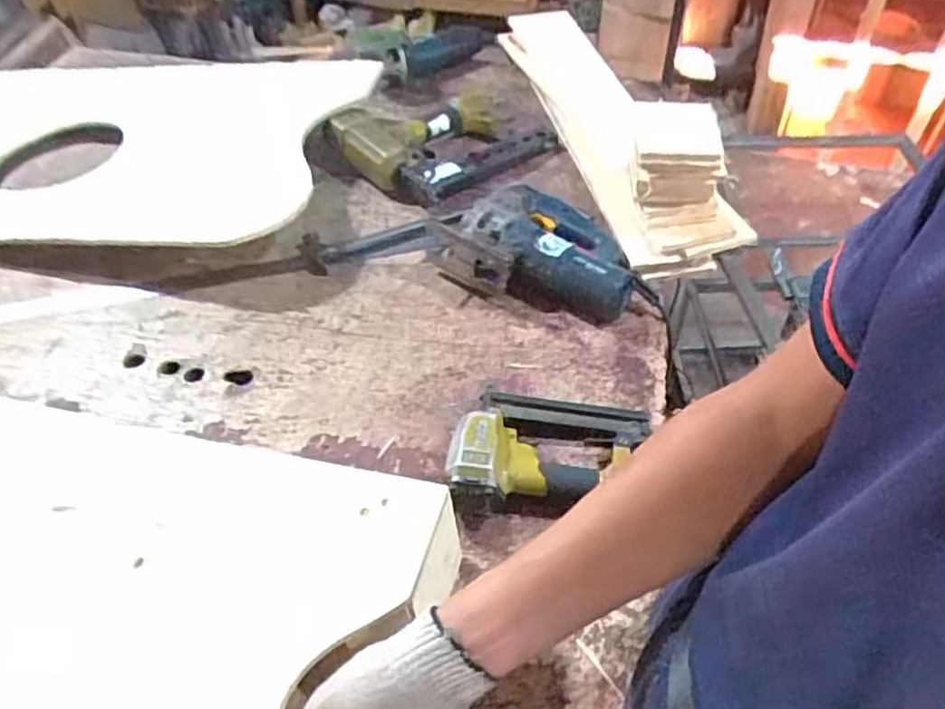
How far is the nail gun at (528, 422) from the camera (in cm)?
71.7
